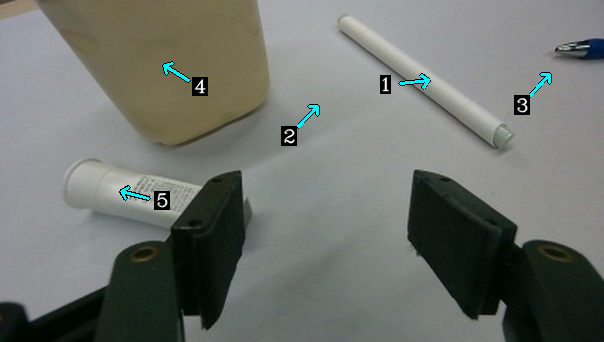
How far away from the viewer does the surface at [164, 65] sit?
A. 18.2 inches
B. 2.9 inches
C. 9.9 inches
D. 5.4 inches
D
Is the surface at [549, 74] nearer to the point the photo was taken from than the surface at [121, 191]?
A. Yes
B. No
B
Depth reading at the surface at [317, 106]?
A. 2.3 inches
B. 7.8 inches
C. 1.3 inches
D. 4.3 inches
B
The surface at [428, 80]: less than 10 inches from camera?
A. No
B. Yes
B
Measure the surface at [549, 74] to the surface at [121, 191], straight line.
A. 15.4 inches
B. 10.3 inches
B
